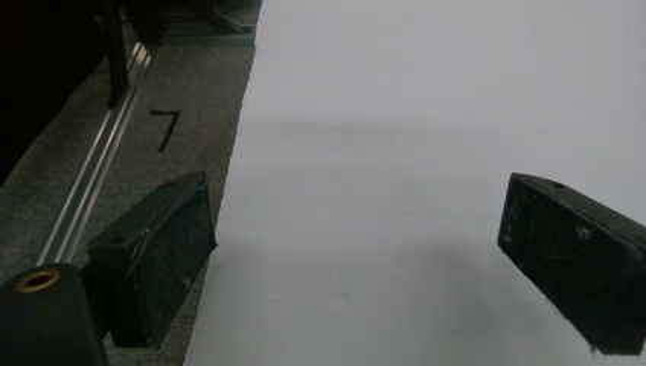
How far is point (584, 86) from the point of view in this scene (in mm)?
163

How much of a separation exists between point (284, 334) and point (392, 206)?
0.06m

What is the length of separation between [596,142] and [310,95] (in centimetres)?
13.1

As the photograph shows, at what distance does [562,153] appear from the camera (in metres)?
0.14

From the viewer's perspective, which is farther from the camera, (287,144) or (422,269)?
(287,144)

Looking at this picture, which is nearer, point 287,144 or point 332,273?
point 332,273

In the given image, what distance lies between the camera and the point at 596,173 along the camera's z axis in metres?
0.13

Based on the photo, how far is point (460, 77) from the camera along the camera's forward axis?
16.8cm

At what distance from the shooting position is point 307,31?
0.19 m

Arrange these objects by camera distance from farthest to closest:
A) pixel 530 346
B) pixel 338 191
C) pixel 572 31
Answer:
1. pixel 572 31
2. pixel 338 191
3. pixel 530 346

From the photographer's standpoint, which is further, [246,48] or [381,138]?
[246,48]

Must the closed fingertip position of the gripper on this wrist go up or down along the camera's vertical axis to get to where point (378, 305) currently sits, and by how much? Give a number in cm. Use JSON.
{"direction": "down", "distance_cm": 3.4}

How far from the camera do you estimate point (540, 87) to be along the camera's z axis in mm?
163

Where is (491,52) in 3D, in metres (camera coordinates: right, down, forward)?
(0.093, -0.071, 0.178)

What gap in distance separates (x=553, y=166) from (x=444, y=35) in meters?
0.10

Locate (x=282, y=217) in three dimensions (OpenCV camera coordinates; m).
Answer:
(-0.015, 0.013, 0.127)

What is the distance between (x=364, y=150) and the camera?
145 mm

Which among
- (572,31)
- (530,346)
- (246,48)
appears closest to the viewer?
(530,346)

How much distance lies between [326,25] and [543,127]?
0.420 feet

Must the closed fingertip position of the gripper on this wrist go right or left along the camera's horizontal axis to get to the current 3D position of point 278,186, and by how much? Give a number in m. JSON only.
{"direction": "left", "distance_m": 0.028}

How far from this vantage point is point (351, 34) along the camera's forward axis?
0.19m

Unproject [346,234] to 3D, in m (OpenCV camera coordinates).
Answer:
(0.009, 0.019, 0.122)

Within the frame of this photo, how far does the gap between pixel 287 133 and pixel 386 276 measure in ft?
0.25

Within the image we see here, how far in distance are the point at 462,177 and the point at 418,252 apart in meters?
0.04

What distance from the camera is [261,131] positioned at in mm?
152

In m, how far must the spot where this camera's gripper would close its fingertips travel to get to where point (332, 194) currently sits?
0.02

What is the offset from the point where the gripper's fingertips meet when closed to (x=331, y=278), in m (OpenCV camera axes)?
(-0.007, 0.026, 0.000)
